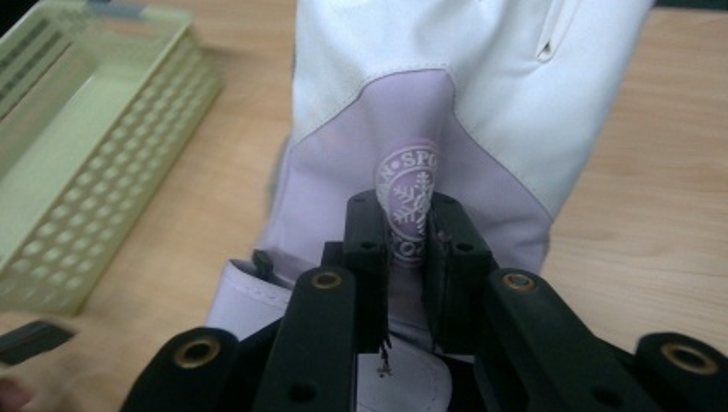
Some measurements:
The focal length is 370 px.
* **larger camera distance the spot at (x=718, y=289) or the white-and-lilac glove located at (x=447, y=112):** spot at (x=718, y=289)
